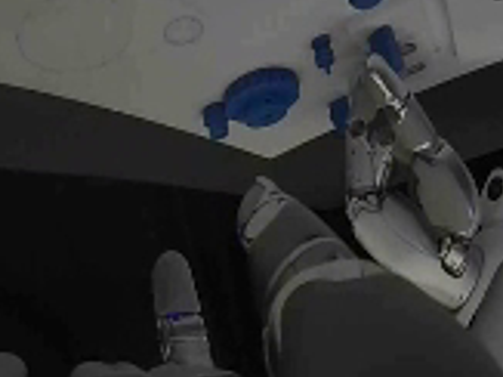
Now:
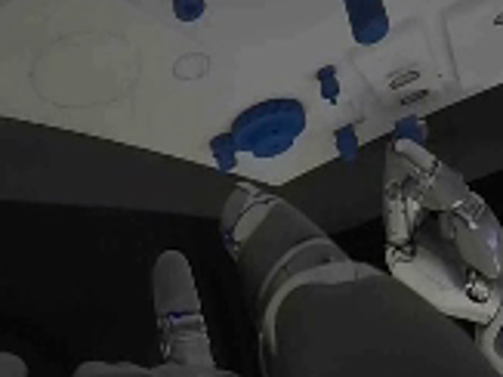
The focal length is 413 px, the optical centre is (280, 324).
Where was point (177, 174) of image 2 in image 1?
[168, 143]
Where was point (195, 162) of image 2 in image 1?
[187, 131]
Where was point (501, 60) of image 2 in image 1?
[499, 36]
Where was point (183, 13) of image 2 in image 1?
out of view
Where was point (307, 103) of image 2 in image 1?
[301, 73]
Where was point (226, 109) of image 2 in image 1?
[219, 77]
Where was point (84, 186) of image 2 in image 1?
[73, 155]
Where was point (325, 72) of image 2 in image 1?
[320, 41]
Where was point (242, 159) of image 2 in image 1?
[234, 128]
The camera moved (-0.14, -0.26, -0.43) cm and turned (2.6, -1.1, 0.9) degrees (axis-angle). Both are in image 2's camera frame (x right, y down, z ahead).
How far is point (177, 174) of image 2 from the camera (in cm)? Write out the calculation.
Match in image 1: (168, 143)
Lens distortion: too large to triangulate
Depth by eye ≈ 37.3 cm
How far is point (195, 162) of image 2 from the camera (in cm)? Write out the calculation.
Match in image 1: (187, 131)
Lens distortion: too large to triangulate
Depth by eye ≈ 36.2 cm
